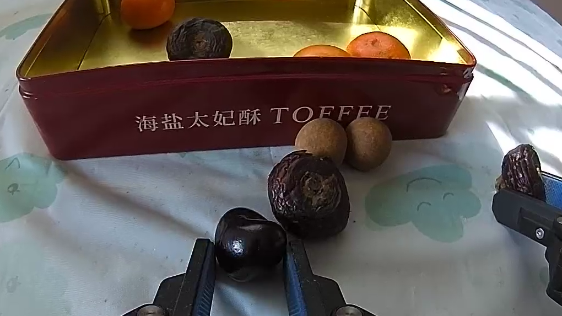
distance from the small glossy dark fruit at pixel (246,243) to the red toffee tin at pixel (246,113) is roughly 63 millimetres
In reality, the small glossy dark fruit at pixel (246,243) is 25 millimetres wide.
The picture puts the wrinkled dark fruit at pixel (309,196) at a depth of 124 millimetres.
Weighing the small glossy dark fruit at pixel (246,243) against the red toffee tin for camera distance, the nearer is the small glossy dark fruit.
